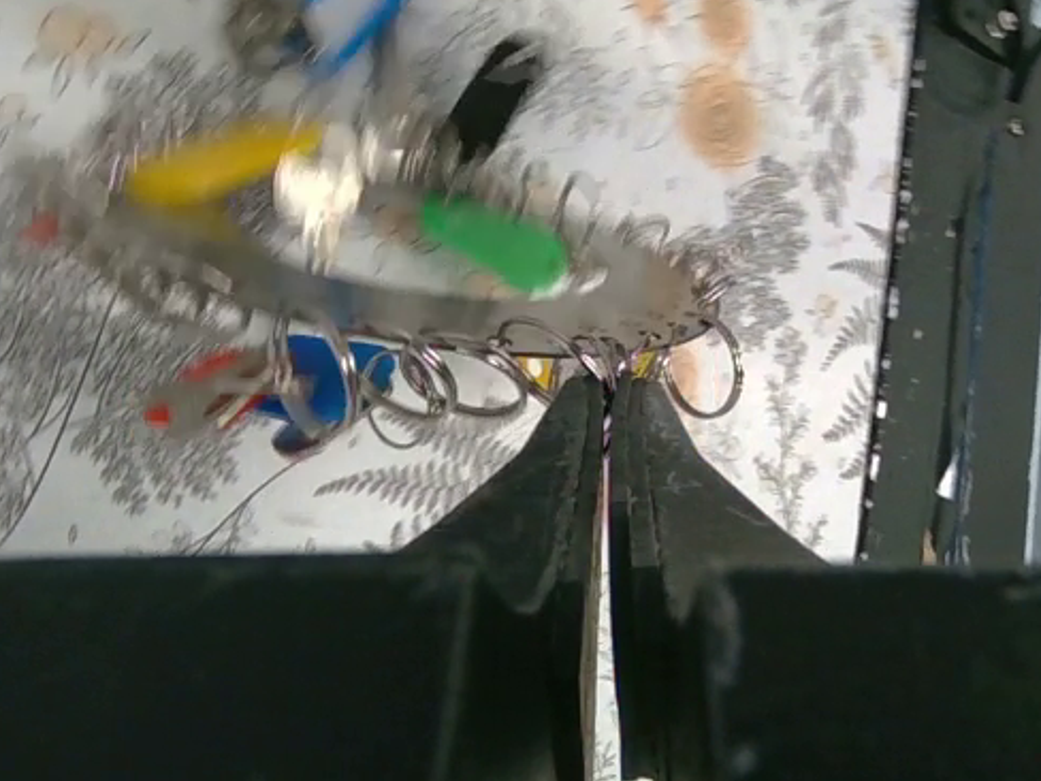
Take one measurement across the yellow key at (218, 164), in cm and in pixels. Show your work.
True span: about 5.2 cm
Endpoints: (128, 195), (320, 131)
Apparent span = sqrt((320 - 128)^2 + (195 - 131)^2) = 202 px
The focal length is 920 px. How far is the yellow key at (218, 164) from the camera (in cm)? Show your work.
Depth = focal length * true span / apparent span = 920 * 5.2 / 202 = 23.7 cm
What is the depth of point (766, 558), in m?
0.08
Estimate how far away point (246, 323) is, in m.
0.25
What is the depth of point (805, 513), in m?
0.38
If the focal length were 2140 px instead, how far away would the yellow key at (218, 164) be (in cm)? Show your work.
Depth = focal length * true span / apparent span = 2140 * 5.2 / 202 = 55.1 cm
